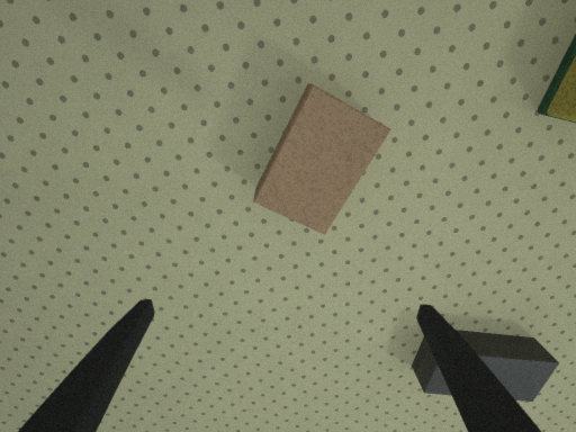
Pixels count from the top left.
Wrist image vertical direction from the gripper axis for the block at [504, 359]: down
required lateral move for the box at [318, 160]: right
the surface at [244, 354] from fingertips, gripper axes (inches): left by 1.3, then down by 4.6, then forward by 2.7
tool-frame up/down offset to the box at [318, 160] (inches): up by 1.7
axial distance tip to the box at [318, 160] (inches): 2.3
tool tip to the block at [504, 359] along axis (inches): 2.1
